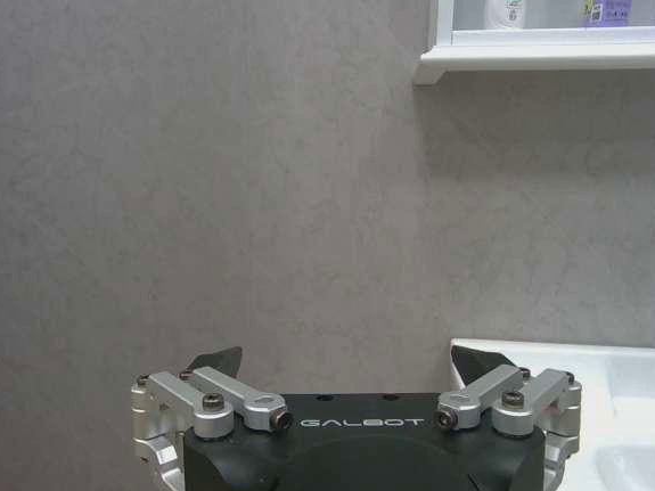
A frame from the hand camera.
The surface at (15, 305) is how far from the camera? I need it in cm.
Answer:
73.5 cm.
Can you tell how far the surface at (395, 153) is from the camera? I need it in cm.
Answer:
63.6 cm.
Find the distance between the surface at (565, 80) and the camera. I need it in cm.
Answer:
59.3 cm.
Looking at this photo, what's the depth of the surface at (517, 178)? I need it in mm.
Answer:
622 mm.
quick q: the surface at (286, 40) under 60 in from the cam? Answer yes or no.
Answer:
Yes.
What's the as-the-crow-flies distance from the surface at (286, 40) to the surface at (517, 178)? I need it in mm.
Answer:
372 mm.
